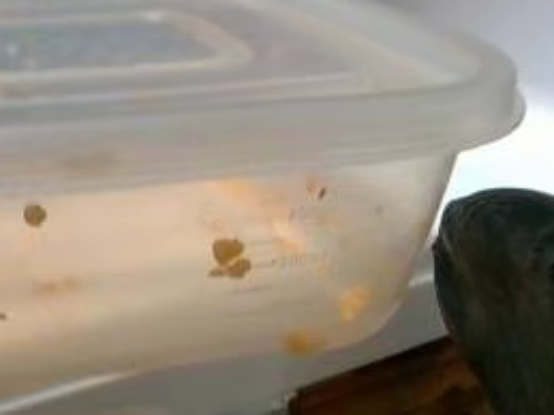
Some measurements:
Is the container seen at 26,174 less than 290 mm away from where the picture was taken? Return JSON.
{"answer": true}
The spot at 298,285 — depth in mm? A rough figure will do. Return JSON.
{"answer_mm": 189}
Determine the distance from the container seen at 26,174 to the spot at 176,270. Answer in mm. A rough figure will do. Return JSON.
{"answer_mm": 46}
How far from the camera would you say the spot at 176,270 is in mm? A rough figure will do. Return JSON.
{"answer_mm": 176}
